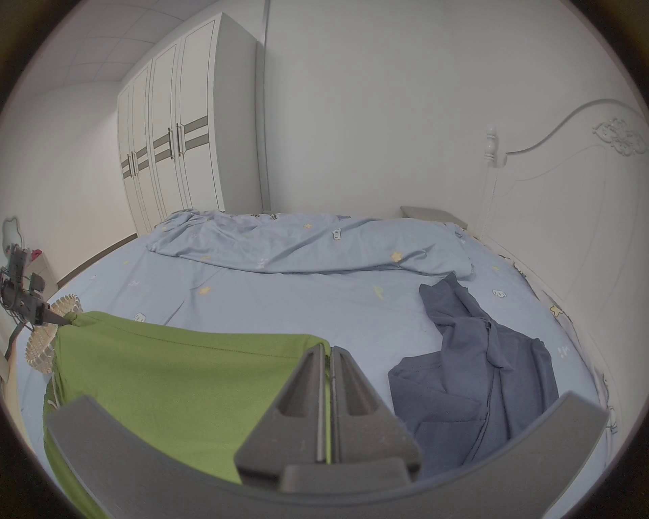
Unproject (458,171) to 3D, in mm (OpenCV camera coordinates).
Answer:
(1036, -682, 1055)

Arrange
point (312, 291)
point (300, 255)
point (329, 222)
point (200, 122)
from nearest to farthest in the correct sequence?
point (312, 291)
point (300, 255)
point (329, 222)
point (200, 122)

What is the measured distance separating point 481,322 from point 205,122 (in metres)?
1.527

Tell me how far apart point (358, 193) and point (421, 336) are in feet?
4.053

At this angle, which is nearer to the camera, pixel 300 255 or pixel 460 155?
pixel 300 255

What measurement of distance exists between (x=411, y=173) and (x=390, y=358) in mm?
1342

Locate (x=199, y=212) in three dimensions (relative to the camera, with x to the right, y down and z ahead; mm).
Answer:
(-759, -286, 912)

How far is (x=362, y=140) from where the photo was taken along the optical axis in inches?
44.34

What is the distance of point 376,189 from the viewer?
127.8 cm

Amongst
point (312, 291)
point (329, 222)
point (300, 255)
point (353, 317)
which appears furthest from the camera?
point (329, 222)

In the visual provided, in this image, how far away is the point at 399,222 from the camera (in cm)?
62.1

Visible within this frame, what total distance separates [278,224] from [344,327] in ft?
1.569

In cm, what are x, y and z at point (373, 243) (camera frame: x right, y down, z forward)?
(14.3, -4.9, 50.6)

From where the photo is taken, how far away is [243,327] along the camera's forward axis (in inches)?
12.00

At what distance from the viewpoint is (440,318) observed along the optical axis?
0.289m

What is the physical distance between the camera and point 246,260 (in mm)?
499

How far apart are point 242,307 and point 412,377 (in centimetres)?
34.7

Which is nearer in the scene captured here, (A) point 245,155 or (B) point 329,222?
(B) point 329,222

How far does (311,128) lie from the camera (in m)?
1.149

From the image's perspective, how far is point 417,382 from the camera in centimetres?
20.4

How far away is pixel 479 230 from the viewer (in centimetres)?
71.8

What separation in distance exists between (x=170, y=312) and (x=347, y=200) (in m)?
1.329

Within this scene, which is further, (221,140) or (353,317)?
(221,140)
